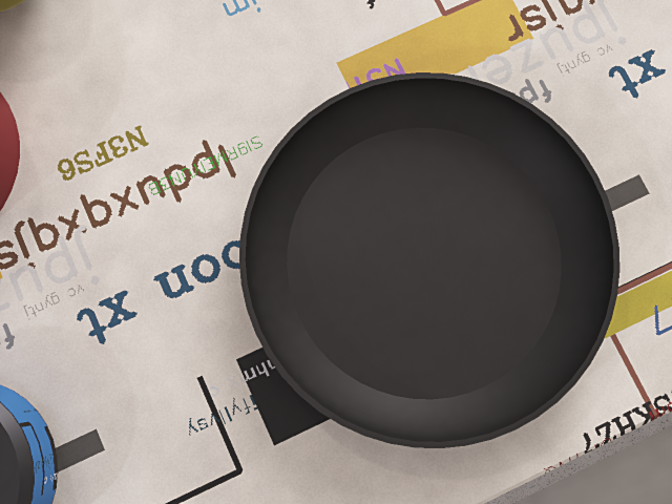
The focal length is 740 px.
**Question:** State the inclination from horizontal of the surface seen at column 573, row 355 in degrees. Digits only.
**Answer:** 55

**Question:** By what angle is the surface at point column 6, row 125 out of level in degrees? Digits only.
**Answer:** 90

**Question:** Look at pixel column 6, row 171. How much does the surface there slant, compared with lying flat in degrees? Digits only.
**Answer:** 90

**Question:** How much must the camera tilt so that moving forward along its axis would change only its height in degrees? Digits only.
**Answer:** 9

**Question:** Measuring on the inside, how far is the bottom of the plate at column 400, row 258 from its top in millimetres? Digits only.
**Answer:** 20

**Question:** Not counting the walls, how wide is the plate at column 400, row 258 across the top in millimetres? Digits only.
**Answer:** 163

